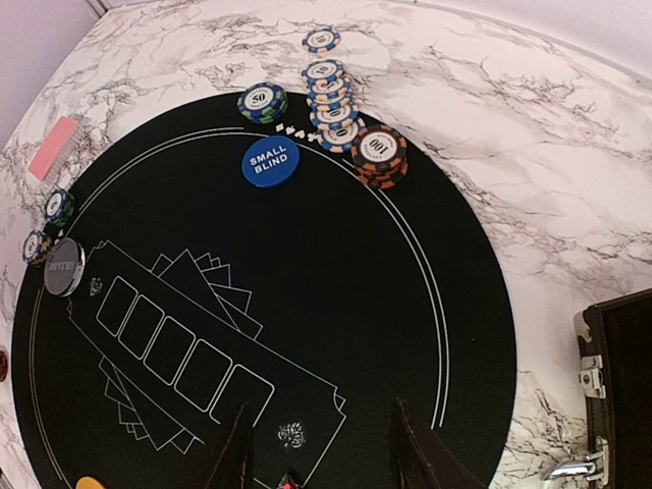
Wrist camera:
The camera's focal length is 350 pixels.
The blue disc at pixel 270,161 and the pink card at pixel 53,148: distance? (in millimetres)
317 millimeters
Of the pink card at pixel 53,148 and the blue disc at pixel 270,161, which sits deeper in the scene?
The pink card
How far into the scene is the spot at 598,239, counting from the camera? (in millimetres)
204 millimeters
